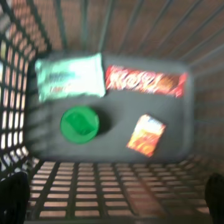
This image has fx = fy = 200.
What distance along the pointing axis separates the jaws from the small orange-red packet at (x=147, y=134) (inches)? 11.0
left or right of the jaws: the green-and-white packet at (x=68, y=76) left
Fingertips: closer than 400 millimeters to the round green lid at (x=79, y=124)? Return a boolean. true
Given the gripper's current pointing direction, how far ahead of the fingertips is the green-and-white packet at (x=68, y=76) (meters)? 0.318
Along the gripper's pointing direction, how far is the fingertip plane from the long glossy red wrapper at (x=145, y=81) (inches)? 13.6
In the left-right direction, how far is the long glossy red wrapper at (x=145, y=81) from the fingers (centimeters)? right 6.3
